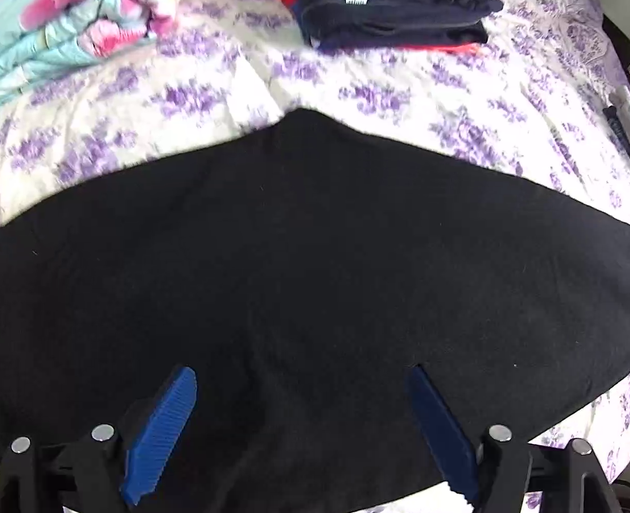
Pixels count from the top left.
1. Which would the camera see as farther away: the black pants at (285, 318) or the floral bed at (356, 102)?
Farther: the floral bed
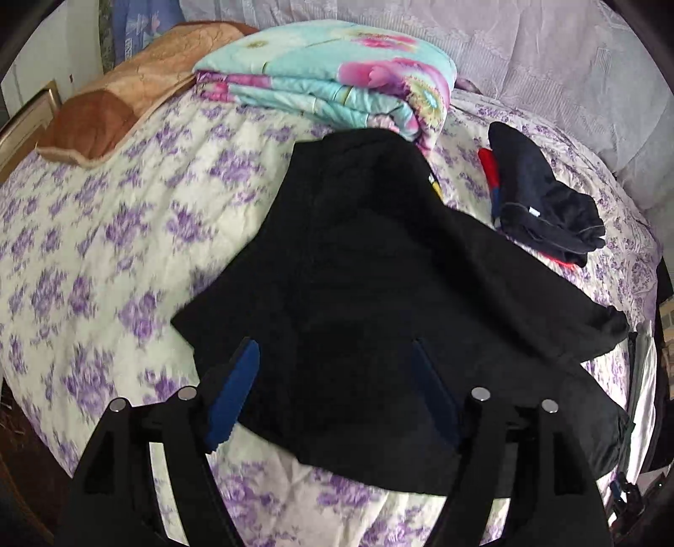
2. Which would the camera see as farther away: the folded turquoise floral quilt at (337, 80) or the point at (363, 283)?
Farther: the folded turquoise floral quilt at (337, 80)
